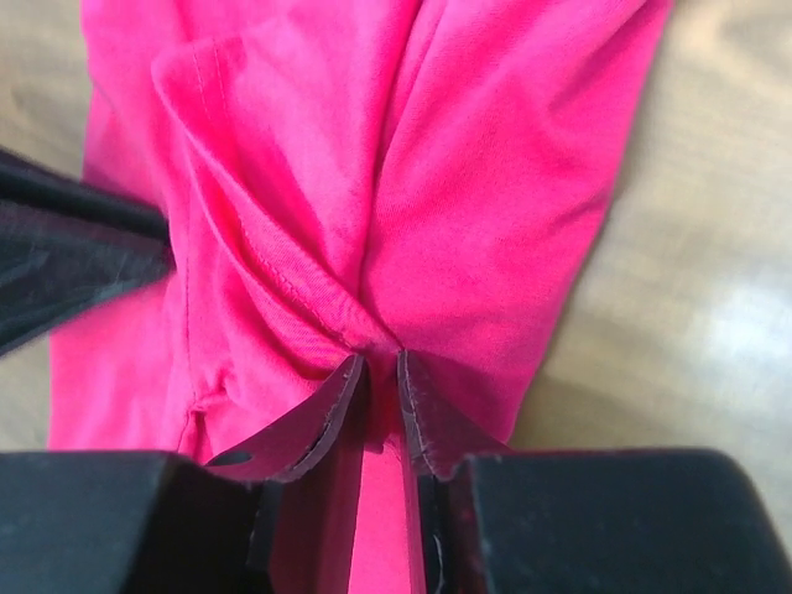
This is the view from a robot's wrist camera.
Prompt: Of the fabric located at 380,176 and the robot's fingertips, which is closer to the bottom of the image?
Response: The robot's fingertips.

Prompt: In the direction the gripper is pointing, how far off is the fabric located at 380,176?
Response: Approximately 3.5 cm.

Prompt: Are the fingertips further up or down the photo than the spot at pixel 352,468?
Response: Up.

